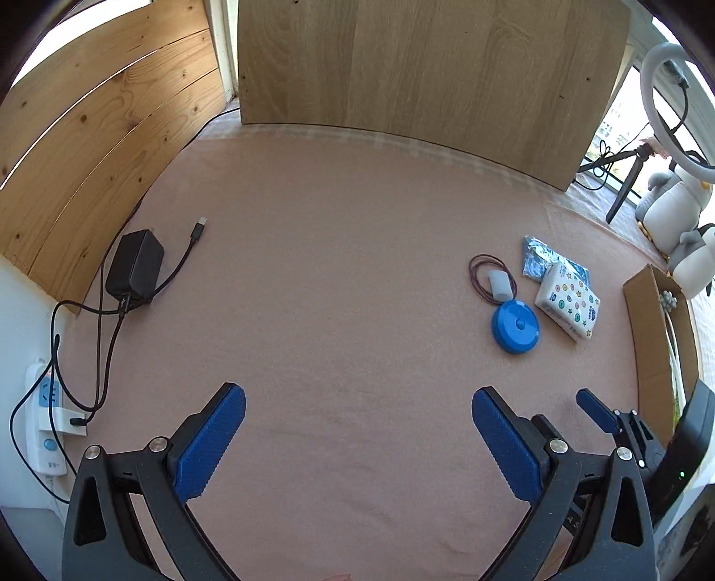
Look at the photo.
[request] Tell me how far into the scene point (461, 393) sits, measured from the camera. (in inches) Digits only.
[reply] 8.2
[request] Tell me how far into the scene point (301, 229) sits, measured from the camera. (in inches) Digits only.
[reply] 10.5
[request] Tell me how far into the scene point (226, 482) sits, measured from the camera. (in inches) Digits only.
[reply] 6.4
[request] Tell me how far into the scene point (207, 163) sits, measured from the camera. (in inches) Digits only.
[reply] 12.3
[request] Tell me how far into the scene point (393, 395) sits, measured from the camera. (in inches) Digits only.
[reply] 8.1
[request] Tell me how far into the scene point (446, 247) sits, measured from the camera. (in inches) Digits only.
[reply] 10.6
